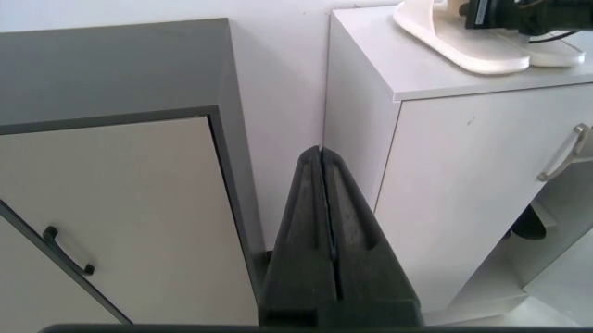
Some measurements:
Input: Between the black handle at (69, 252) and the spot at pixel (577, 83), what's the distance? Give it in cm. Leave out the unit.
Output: 68.2
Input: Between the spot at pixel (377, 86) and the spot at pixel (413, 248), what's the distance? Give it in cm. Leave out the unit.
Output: 33.0
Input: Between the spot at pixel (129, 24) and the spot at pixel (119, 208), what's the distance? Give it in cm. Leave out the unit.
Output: 32.5
